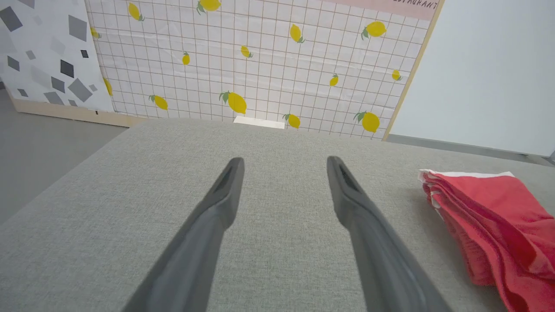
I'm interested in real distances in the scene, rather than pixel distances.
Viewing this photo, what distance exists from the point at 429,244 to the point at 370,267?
22.2 centimetres

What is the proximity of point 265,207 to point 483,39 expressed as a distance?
122.6 cm

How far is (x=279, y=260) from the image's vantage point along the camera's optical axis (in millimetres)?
195

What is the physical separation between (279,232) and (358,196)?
159 mm

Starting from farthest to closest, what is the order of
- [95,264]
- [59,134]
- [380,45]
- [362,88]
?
[59,134]
[362,88]
[380,45]
[95,264]

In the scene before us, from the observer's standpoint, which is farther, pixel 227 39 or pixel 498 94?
pixel 498 94

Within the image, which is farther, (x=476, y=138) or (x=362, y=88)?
(x=476, y=138)

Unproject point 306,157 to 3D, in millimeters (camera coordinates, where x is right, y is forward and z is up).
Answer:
(49, 342, -16)

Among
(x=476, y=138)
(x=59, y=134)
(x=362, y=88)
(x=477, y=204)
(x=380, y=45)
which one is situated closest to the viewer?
(x=477, y=204)

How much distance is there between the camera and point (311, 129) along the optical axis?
0.947 m

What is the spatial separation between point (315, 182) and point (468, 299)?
18.8cm

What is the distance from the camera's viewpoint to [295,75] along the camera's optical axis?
2.749 ft

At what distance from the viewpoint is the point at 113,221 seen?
21.2cm

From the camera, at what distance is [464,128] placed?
1.093 m

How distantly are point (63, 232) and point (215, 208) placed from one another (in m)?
0.232

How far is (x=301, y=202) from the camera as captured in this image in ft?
0.840

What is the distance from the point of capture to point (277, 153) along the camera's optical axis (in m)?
0.345

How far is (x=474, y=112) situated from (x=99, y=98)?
1822 mm

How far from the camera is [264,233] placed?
217mm

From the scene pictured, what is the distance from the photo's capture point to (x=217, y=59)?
820 millimetres

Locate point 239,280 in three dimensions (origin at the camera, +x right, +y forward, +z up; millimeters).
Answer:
(-31, 178, -114)

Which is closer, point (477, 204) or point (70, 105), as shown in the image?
point (477, 204)

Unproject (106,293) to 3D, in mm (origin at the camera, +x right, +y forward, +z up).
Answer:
(-134, 158, -116)
